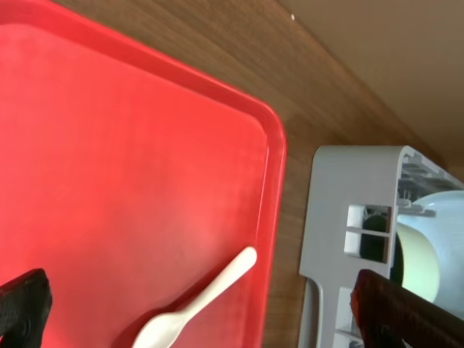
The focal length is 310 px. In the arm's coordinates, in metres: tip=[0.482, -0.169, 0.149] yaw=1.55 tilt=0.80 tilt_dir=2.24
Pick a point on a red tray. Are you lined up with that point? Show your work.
Red tray: at (93, 169)
Going straight down, the gripper lands at: (63, 225)
Offset right in the image ~ 0.020 m
Offset up in the image ~ 0.039 m
Image right, in the arm's axes = (cos(yaw), sin(yaw)) = (cos(1.55), sin(1.55)) = (0.021, 1.000)
Image up, in the arm's axes = (-sin(yaw), cos(yaw)) = (-1.000, 0.021)
Move = offset right * image right + offset up * image up = 0.020 * (0.021, 1.000) + 0.039 * (-1.000, 0.021) = (-0.039, 0.021) m
Target = tip + move = (0.482, -0.169) + (-0.039, 0.021) = (0.443, -0.148) m
Length of the move = sqrt((-0.039)**2 + 0.021**2) = 0.044 m
Lined up (within 0.02 m)? 0.044 >= 0.02, so no
